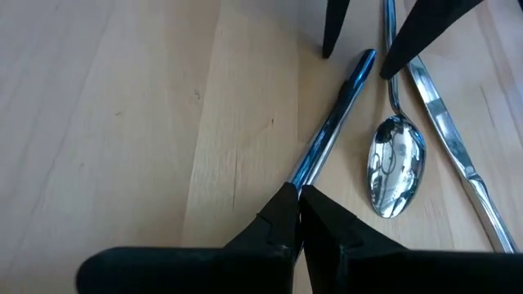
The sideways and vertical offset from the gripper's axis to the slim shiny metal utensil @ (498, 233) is 4.6 in to the right and 1.4 in down.
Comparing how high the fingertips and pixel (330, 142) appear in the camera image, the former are lower.
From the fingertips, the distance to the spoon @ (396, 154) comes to 2.2 in.
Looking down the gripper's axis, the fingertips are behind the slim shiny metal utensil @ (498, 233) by 0.9 in.
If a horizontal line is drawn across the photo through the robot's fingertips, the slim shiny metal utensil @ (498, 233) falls below it.
